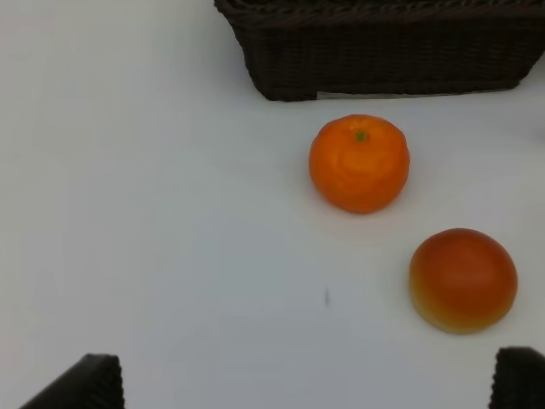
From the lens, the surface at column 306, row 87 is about 49cm away.
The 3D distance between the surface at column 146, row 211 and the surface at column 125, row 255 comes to 4cm.
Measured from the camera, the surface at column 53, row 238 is 42cm away.
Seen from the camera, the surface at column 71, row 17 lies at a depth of 57cm.
